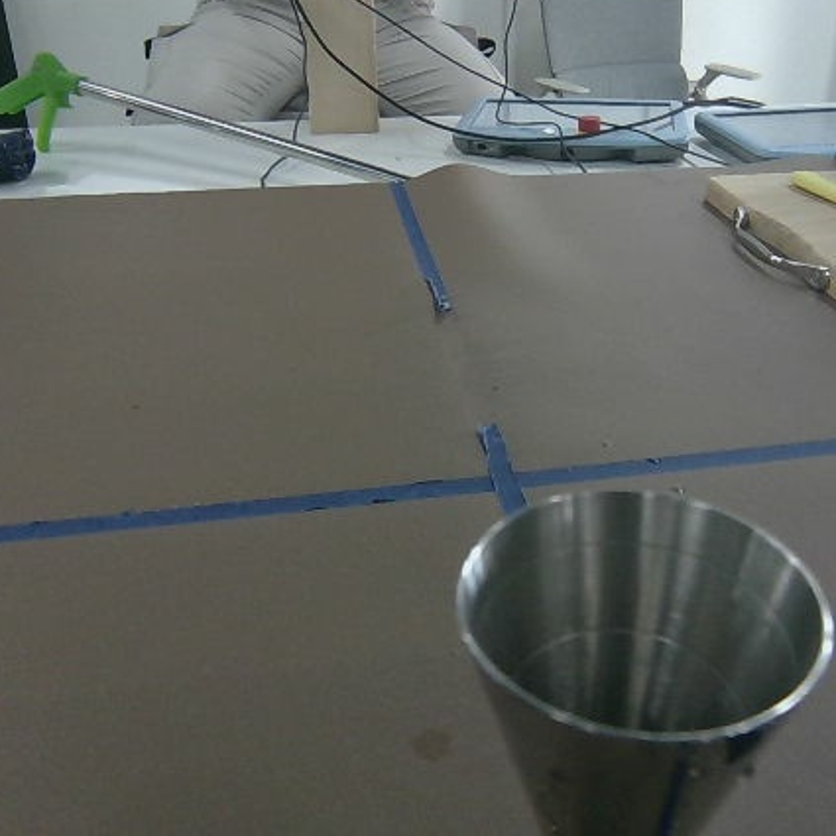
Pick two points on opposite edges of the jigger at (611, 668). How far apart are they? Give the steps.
Actual span: about 5.1 cm
Opposite edges: (499, 715), (817, 585)
Apparent span = sqrt((817 - 499)^2 + (715 - 585)^2) = 344 px
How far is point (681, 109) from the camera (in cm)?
123.8
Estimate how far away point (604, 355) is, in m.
0.434
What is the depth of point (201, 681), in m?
0.253
